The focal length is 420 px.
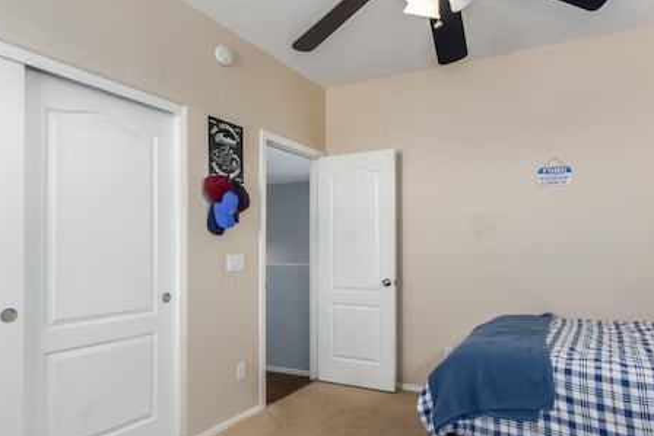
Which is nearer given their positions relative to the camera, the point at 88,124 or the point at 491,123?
the point at 88,124

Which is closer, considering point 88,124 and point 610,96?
point 88,124

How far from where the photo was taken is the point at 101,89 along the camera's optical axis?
7.54ft

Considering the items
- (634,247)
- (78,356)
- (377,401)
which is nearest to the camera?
(78,356)

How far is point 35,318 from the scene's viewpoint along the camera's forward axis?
6.69 ft

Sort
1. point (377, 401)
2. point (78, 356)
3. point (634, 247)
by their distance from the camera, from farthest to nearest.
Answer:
point (377, 401) > point (634, 247) > point (78, 356)

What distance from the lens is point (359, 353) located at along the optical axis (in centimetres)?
346

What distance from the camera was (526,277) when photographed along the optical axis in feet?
9.69

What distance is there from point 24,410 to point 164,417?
750 mm

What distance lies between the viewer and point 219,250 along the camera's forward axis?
282 centimetres

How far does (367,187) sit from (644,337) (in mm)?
2206

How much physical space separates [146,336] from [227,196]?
36.4 inches

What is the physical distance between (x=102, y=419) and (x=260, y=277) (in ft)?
4.07

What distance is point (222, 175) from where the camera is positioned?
2843 mm

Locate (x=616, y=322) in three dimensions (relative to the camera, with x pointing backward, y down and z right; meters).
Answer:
(-2.50, 0.69, 1.90)

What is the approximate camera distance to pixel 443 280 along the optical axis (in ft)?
10.8

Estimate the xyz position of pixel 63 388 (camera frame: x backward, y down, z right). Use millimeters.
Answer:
(-2115, 811, -1221)

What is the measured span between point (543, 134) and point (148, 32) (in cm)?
263

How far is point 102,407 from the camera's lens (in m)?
2.25

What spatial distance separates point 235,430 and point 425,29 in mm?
2938

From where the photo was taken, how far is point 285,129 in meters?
3.40

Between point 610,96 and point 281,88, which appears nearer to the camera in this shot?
point 610,96

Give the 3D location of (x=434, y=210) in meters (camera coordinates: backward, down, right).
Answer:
(-3.37, -0.06, 0.90)
